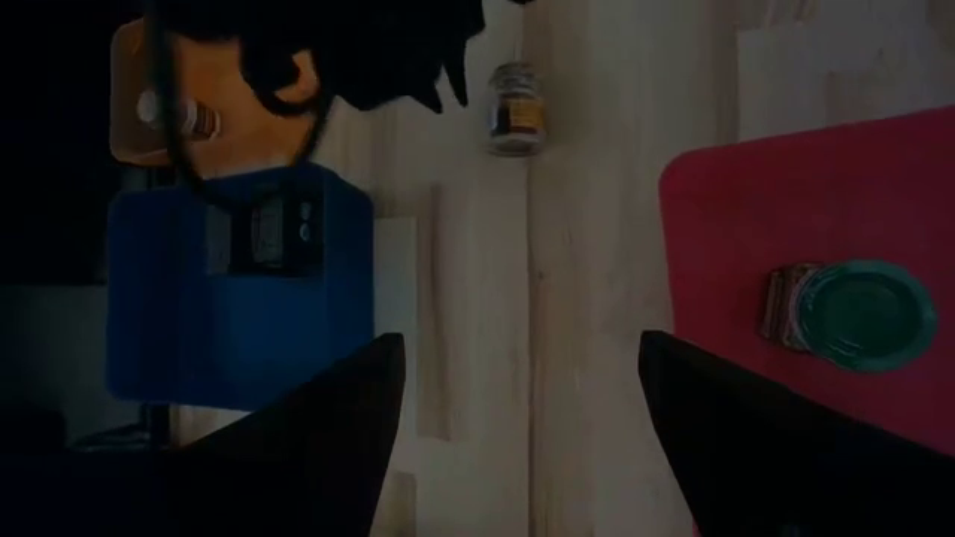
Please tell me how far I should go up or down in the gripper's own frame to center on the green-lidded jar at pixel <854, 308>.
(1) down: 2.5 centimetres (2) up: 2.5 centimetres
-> 1
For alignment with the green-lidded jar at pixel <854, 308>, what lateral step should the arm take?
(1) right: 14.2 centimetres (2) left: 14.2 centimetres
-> 1
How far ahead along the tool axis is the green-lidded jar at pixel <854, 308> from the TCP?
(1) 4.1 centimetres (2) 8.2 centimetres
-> 2
